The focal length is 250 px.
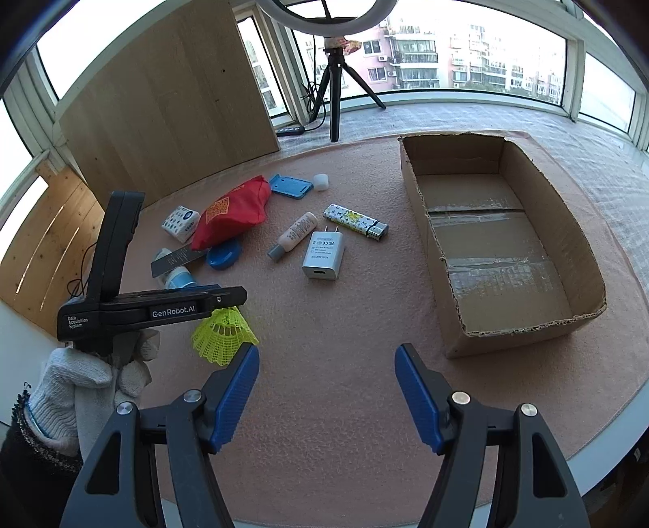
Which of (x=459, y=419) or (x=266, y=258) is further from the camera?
(x=266, y=258)

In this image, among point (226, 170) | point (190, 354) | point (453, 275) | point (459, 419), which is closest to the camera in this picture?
point (459, 419)

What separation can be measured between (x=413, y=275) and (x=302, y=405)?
16.2cm

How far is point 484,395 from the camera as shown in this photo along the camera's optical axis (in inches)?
6.50

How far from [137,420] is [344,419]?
16.8cm

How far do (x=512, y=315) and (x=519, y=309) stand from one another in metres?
0.012

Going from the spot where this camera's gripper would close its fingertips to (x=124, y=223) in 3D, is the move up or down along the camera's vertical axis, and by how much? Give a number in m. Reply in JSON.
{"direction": "up", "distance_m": 0.078}

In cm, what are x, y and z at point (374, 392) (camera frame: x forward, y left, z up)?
(19.3, -4.1, -9.2)

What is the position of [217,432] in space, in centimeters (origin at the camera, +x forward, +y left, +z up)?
(6.1, 3.3, -4.6)

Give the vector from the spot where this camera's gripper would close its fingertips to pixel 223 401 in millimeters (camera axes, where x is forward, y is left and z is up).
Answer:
(-57, 36, -3)

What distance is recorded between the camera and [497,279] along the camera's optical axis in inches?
8.28

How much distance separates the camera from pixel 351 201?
0.317 m

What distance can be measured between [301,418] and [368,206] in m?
0.252

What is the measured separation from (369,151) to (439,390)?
1.290 feet

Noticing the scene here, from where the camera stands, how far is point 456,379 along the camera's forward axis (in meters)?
0.180

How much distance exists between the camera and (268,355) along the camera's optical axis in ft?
0.766

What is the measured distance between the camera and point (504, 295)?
0.658 feet

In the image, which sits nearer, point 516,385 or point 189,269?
point 516,385

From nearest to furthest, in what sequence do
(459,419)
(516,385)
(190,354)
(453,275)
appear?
(459,419) → (516,385) → (453,275) → (190,354)

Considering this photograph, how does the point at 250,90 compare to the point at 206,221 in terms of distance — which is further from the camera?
the point at 250,90

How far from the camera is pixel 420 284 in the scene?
0.770 ft

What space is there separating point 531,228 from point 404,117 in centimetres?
36.3

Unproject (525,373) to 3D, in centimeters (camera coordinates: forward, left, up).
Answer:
(16.1, -18.1, -8.2)

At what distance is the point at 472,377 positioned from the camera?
17.7 cm

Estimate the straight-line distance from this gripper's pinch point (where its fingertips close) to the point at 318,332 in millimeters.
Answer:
106

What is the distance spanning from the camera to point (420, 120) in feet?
1.368

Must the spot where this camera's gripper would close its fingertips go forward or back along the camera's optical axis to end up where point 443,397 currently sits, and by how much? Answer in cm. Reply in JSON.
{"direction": "back", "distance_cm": 5.5}
